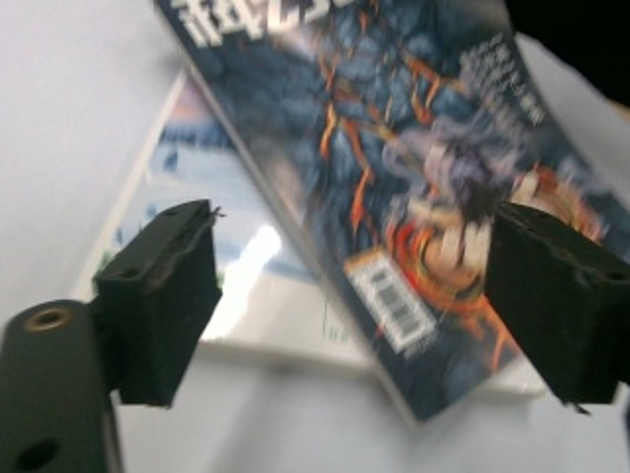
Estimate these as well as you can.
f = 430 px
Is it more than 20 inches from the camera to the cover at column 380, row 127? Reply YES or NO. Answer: NO.
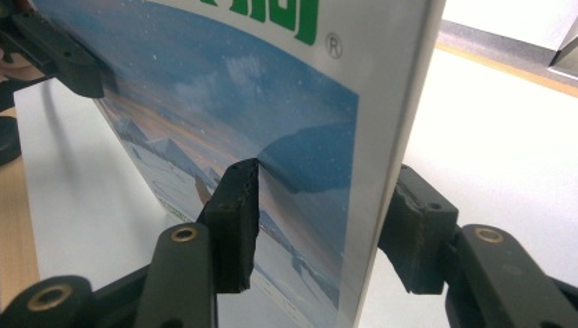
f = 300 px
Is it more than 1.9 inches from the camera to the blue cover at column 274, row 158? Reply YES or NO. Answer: YES.
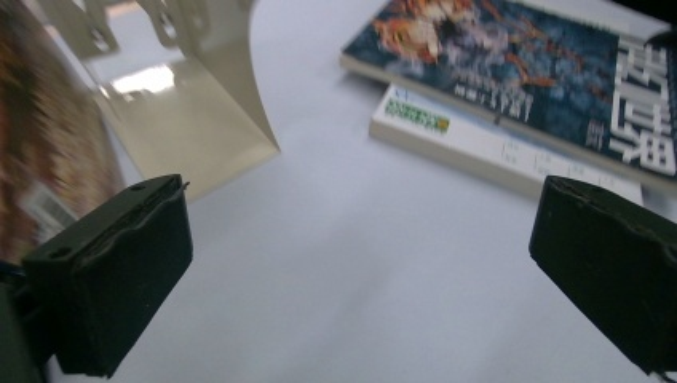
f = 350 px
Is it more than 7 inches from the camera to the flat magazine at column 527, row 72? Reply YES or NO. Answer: YES.
